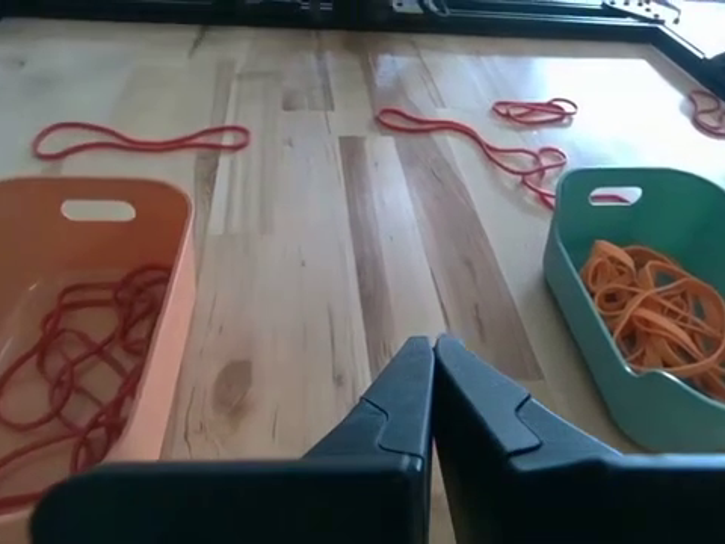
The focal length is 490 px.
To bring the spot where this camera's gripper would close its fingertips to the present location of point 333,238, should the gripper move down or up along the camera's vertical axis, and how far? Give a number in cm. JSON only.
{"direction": "up", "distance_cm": 4.0}

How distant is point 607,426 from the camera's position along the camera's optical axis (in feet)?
0.740

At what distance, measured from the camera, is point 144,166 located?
1.133ft

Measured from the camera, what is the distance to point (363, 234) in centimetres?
31.1

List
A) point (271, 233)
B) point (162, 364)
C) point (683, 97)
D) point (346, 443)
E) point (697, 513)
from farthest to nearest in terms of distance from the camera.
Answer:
1. point (683, 97)
2. point (271, 233)
3. point (162, 364)
4. point (346, 443)
5. point (697, 513)

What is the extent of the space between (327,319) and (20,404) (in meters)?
0.139

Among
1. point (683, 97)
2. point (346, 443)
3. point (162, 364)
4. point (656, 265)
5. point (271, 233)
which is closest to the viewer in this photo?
point (346, 443)

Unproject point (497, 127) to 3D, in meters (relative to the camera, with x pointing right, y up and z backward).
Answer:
(0.116, 0.123, -0.415)

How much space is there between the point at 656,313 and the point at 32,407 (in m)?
0.291

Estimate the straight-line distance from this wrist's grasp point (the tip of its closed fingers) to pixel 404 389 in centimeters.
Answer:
3.3

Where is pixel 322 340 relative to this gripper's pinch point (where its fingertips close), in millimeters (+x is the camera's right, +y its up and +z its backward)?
(-37, -16, -145)

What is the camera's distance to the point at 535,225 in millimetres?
327

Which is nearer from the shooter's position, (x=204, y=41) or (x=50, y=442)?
(x=50, y=442)

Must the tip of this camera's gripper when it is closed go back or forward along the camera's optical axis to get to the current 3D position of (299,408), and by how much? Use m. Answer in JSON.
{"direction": "forward", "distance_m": 0.118}

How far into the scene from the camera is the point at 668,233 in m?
0.289

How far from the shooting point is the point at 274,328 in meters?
0.257

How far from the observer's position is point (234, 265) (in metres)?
0.286

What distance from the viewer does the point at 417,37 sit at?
0.548 m

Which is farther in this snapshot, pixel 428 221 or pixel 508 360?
pixel 428 221

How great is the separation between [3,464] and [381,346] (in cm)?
16.4

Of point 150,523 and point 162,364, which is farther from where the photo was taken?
point 162,364

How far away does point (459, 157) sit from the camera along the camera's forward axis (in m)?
0.379

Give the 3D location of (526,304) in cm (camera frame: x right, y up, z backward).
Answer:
(9.4, -1.9, -27.7)

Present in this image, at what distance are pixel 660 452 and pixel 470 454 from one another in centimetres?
18.8

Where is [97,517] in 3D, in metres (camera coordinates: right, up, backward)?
(-0.019, -0.018, -0.037)

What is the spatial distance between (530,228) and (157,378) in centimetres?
24.5

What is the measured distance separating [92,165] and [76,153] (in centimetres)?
2.1
